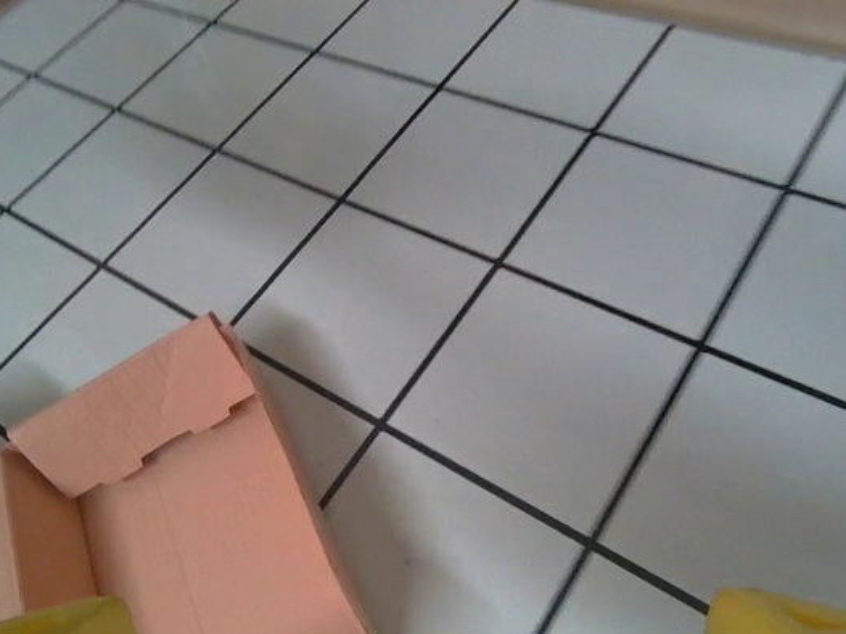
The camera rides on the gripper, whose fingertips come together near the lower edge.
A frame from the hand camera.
For the fingers to line up with the paper box at (151, 489), the hand should shift 0.115 meters to the left.
The distance between the lens and the paper box at (151, 489) is 0.282 meters.
